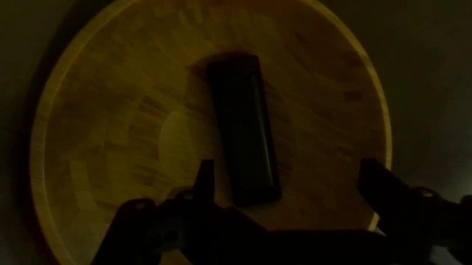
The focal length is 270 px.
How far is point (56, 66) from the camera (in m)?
0.167
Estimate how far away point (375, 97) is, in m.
0.246
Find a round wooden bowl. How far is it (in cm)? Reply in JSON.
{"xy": [38, 147], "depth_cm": 16.6}
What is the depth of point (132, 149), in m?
0.273
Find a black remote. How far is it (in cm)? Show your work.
Location: (245, 133)
Endpoints: (229, 52), (257, 205)
Apparent size = sqrt((257 - 229)^2 + (205 - 52)^2) = 156 px
Actual size: about 17.2 cm
Distance from the camera = focal length * actual size / apparent size = 270 * 17.2 / 156 = 29.8 cm
